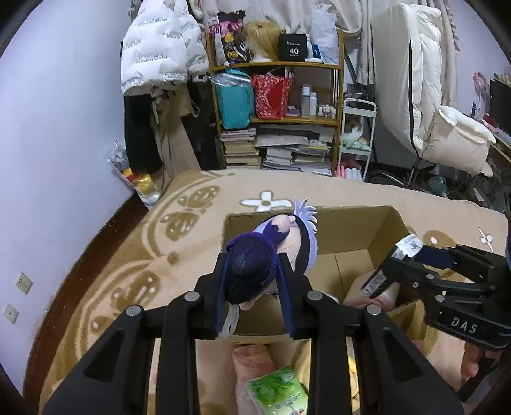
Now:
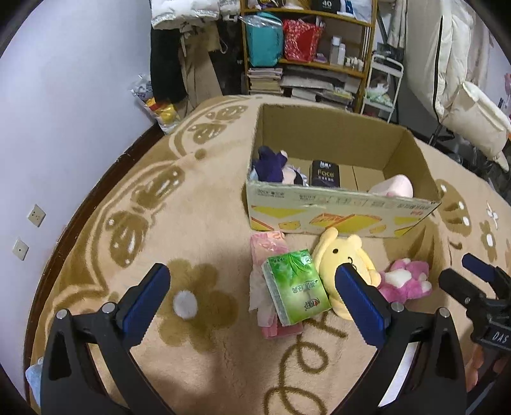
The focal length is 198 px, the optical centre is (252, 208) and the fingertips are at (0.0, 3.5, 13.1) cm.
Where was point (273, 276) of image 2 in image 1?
[256, 397]
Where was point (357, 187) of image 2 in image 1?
[341, 280]
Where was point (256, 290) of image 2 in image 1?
[243, 402]
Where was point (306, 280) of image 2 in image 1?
[288, 396]
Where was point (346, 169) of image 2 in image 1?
[328, 259]
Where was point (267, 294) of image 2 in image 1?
[253, 406]
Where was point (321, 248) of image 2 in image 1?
[302, 363]
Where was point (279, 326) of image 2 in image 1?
out of view
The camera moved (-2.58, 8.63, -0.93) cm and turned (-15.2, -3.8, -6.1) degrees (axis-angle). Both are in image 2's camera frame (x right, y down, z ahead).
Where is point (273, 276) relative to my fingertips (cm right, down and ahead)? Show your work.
Match in image 1: (256, 397)
Lens distortion: too large to triangulate
Depth by eye ≈ 18.8 cm
Right of the camera ≈ 2.1 cm
Down from the camera ≈ 6.8 cm
From the fingertips = (right, down, depth) - fingertips = (2.1, 6.8, 18.8) - (0.0, 3.5, 13.1) = (2.1, 3.3, 5.7) cm
Between the fingers? no
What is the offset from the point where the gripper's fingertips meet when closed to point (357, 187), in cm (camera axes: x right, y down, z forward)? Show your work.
Match in image 1: (341, 280)
Lens distortion: too large to triangulate
Depth by eye ≈ 29.7 cm
Right of the camera ≈ 17.6 cm
Down from the camera ≈ -3.5 cm
From the fingertips = (right, down, depth) - fingertips = (17.6, -3.5, 29.7) - (0.0, 3.5, 13.1) = (17.6, -7.0, 16.6) cm
Between the fingers? no
